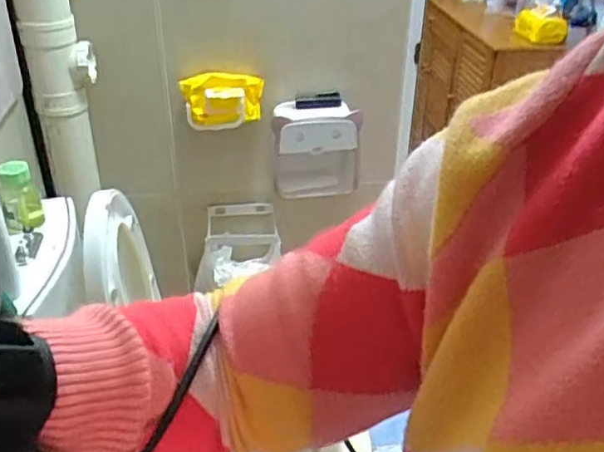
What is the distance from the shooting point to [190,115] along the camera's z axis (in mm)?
1392

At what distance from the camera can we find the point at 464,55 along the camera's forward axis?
2.330 m

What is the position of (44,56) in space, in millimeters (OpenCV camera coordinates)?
(-528, -348, 1288)

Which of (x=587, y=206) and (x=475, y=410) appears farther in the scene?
(x=475, y=410)

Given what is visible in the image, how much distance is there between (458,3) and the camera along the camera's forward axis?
93.34 inches

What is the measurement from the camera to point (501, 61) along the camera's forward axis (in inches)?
79.51

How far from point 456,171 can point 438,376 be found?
0.277 feet

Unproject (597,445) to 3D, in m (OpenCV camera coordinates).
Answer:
(0.095, 0.071, 0.200)

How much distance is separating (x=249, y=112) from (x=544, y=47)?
3.661ft

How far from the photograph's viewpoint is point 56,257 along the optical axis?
1126mm

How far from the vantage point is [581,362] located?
20.5cm

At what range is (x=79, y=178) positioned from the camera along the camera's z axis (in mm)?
1464

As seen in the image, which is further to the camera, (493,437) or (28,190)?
(28,190)

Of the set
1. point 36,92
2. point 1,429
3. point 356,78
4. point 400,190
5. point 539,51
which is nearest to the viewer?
point 1,429

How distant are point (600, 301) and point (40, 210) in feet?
3.720

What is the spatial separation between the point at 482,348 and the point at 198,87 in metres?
1.253

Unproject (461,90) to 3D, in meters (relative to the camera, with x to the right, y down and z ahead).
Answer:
(0.601, -0.509, 2.359)

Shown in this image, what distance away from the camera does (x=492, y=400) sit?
0.241 metres

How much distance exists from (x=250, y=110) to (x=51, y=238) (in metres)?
0.536

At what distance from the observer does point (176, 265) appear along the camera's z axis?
1750 millimetres

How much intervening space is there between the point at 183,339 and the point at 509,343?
17.0cm

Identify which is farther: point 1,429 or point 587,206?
point 1,429

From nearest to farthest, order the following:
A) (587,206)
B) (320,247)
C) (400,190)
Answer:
1. (587,206)
2. (400,190)
3. (320,247)
